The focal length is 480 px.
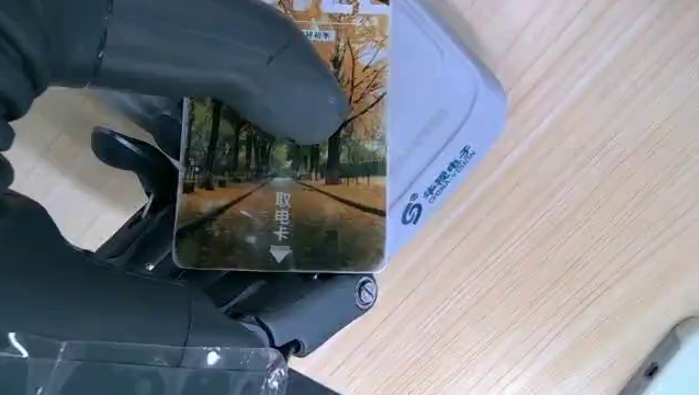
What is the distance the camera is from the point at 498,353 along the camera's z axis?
0.813 ft

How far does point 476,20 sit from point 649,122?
0.10m

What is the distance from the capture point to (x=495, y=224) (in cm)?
21.1

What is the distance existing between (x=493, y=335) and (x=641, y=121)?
12.1 cm

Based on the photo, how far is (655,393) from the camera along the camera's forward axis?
0.28m

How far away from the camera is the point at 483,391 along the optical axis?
25.8 centimetres

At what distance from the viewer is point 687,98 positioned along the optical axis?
0.677 ft

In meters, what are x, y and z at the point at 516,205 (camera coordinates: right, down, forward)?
(0.073, 0.003, 0.209)

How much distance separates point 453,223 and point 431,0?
0.298 feet

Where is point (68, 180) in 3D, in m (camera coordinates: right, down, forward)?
(-0.096, -0.006, 0.159)

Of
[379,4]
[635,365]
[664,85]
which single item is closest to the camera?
[379,4]

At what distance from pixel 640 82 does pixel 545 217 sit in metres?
0.07

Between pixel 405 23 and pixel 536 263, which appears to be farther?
pixel 536 263

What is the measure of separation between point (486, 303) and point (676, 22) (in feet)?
0.47

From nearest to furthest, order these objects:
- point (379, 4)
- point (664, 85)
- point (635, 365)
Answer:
point (379, 4) → point (664, 85) → point (635, 365)

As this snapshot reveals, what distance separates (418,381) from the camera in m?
0.24

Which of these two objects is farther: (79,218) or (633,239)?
(633,239)

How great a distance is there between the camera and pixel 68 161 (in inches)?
6.16

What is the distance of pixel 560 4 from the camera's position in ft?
0.57

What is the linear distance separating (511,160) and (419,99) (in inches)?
2.61

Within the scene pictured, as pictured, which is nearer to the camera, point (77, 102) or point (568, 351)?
point (77, 102)

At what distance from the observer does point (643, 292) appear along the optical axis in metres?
0.26

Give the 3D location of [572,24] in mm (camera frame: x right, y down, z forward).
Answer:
(84, -65, 179)
